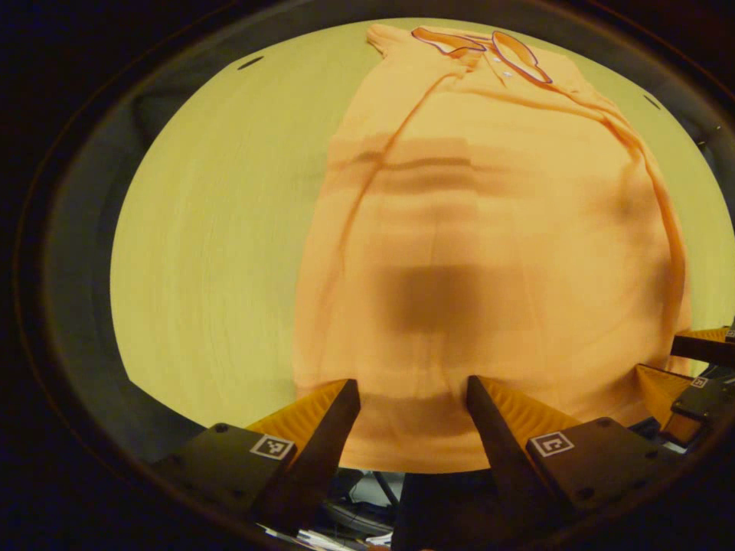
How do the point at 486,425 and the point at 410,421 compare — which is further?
the point at 410,421

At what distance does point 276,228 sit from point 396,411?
0.168 m

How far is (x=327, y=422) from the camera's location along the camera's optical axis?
96 mm

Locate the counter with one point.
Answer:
(214,229)

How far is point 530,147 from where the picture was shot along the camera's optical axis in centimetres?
13.5

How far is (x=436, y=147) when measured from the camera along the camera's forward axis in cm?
15.0

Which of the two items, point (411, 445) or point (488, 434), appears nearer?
point (488, 434)

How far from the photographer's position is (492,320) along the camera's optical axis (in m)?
0.132

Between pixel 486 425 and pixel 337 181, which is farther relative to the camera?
pixel 337 181

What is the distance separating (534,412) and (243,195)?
0.869ft

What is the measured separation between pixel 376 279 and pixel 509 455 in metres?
0.128

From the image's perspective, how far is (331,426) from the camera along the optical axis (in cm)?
9.6

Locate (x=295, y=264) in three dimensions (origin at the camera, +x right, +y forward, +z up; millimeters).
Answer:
(-50, 163, 9)

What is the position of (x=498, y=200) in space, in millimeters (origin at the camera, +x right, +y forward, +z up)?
(84, 138, 57)

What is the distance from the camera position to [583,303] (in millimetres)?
116

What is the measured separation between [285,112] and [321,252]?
19.1 centimetres

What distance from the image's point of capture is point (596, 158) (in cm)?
11.9

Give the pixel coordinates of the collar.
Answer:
(509, 49)

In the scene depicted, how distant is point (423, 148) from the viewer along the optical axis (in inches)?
6.00
